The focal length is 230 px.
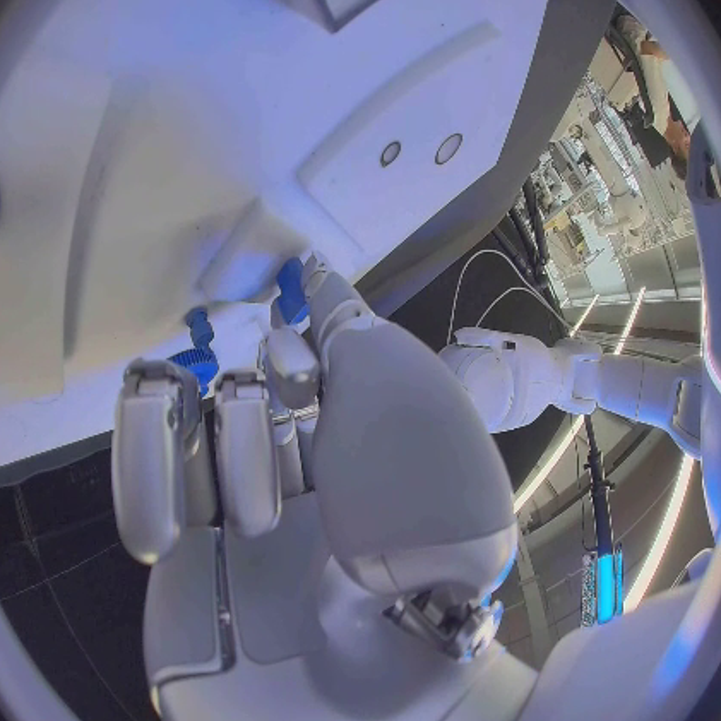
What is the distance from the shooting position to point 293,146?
0.228 feet

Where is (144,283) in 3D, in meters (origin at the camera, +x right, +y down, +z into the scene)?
(-0.090, -0.026, 0.068)

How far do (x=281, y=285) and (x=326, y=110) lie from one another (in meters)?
0.08

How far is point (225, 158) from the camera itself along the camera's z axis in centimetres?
5.6

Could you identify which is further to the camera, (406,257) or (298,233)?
(406,257)

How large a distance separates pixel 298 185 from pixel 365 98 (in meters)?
0.04

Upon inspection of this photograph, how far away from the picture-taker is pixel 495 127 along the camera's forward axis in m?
0.12

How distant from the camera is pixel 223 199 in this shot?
0.225ft

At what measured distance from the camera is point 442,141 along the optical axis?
4.17 inches

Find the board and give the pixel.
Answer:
[197,113]

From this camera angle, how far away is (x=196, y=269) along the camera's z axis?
86 millimetres

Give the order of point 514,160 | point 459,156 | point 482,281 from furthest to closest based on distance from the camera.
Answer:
point 482,281
point 514,160
point 459,156

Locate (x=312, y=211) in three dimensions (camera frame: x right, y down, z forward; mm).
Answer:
(-24, -62, 107)

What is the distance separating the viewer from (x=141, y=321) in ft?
0.27

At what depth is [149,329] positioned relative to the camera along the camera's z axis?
90 millimetres

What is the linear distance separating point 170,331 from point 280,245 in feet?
0.25

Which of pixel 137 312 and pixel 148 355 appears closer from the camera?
pixel 137 312

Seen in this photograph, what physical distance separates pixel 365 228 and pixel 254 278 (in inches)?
3.07
